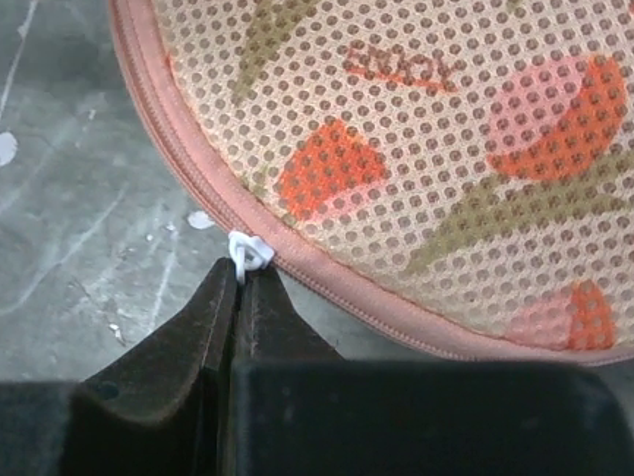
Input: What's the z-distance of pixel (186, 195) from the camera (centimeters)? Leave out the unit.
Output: 19.4
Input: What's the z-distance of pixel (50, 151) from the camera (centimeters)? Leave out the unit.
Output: 20.5
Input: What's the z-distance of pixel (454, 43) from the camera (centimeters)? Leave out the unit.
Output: 12.3
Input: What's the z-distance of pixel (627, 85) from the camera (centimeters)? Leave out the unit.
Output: 11.9
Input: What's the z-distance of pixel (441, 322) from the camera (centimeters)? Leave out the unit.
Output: 12.6
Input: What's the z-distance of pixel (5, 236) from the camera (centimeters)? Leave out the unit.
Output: 21.1
